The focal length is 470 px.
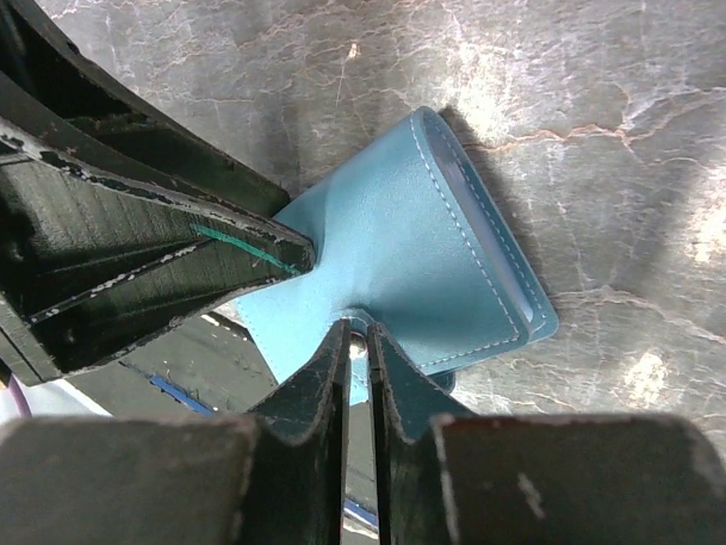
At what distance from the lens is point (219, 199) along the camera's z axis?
13.4 cm

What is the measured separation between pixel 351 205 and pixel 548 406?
9.2 centimetres

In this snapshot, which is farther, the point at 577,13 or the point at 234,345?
the point at 234,345

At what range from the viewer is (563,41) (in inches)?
4.74

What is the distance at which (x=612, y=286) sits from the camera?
13.2 centimetres

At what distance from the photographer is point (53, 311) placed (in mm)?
116

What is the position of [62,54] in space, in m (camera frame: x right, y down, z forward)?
(-0.082, -0.059, 0.126)

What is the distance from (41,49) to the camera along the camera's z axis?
0.405 ft

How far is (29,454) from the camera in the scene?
3.2cm

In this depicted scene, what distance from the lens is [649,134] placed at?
0.117m

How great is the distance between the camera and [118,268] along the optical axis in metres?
0.127

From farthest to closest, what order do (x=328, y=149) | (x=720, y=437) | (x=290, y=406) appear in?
(x=328, y=149)
(x=720, y=437)
(x=290, y=406)

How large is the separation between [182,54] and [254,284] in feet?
0.351

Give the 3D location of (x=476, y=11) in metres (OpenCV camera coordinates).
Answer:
(0.031, -0.072, 0.129)

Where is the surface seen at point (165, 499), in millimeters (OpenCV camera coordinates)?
(-13, 15, 31)

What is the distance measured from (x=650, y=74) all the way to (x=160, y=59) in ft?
0.595

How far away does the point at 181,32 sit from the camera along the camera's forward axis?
0.186m

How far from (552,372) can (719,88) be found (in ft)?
0.289

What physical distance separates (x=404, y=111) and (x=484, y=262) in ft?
0.184

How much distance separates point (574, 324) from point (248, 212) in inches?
4.08

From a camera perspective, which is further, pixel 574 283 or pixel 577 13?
pixel 574 283

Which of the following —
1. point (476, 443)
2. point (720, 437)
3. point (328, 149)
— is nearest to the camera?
point (476, 443)

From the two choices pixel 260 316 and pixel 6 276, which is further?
pixel 260 316
